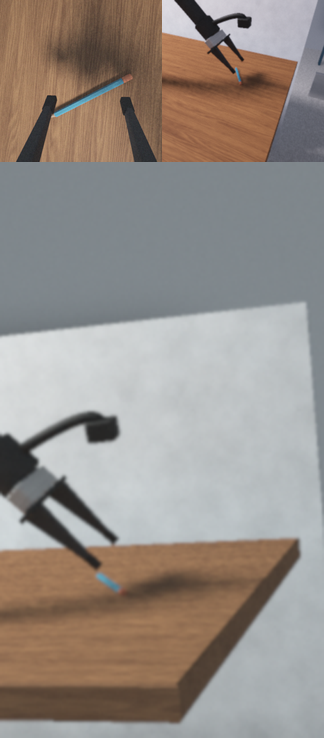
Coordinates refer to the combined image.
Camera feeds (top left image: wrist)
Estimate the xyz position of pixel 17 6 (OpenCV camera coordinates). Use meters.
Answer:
(-0.107, -0.127, 0.208)

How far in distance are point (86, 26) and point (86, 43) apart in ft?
0.08

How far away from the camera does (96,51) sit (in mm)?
170

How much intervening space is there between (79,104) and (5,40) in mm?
171

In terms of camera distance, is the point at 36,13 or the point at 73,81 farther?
the point at 36,13

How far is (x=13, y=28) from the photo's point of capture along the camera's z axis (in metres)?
0.21

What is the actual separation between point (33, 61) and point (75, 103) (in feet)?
0.32

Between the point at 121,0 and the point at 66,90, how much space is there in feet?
0.50

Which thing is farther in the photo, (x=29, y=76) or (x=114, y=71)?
(x=29, y=76)

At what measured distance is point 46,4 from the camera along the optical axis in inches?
7.63

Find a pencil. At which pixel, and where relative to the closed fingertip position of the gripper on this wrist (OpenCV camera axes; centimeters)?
(92, 95), offset (0.8, 0.1, 3.1)

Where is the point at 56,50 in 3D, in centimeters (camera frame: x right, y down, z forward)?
(-3.7, -4.7, 18.6)

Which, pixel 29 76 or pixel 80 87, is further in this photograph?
pixel 29 76

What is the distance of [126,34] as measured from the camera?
0.525ft

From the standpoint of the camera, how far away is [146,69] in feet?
0.50

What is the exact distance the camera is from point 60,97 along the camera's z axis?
181mm

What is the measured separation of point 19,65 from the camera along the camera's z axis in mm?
202

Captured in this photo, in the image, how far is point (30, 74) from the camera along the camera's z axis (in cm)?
19.6
